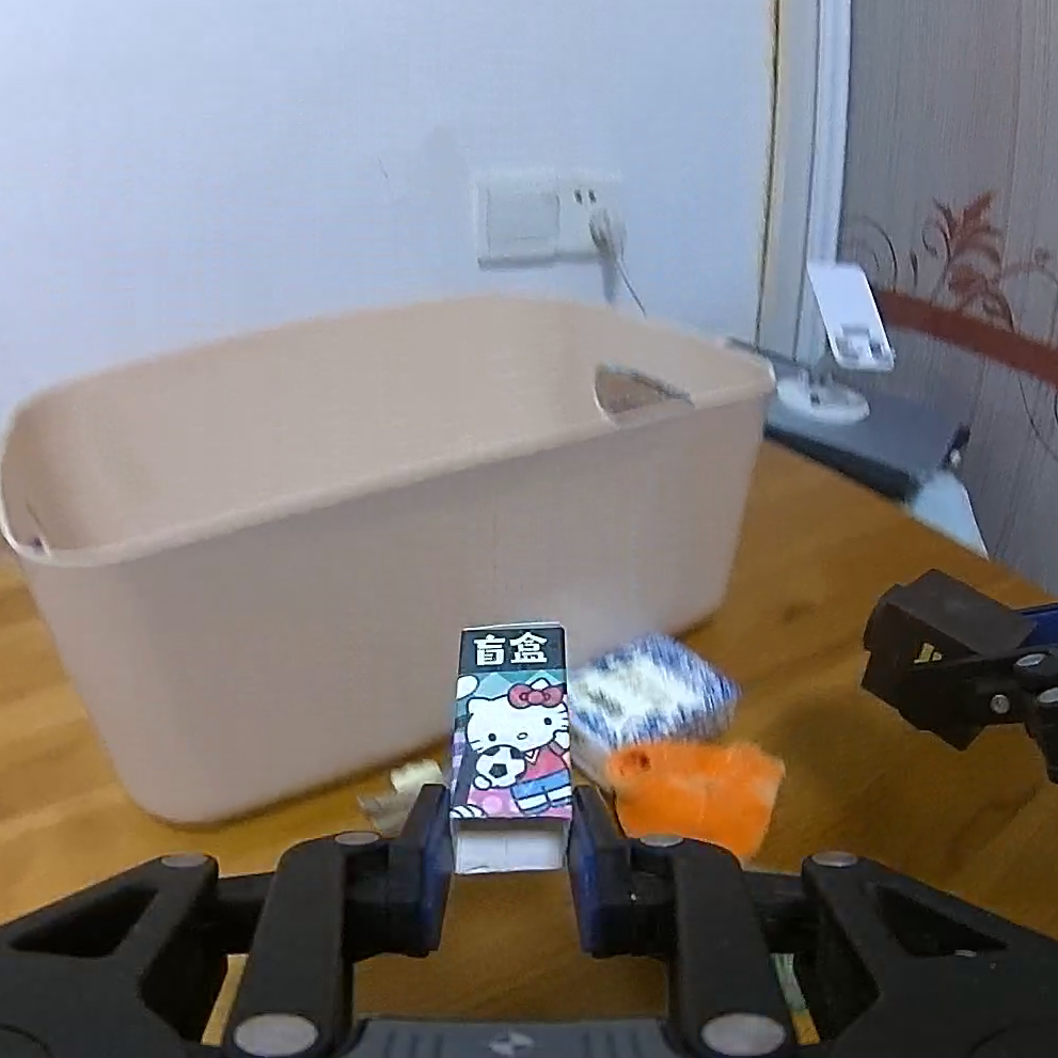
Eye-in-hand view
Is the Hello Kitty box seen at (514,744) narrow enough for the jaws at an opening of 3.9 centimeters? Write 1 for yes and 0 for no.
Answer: 1
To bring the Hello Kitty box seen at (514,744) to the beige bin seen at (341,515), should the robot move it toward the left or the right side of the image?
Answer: left
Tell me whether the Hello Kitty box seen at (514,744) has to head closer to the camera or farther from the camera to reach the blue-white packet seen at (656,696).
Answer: farther
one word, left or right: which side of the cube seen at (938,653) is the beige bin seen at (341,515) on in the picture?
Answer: left
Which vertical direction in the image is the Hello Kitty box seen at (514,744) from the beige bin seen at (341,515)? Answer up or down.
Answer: down
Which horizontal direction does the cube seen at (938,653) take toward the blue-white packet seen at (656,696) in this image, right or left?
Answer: left
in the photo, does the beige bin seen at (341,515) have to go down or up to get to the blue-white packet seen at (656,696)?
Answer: down
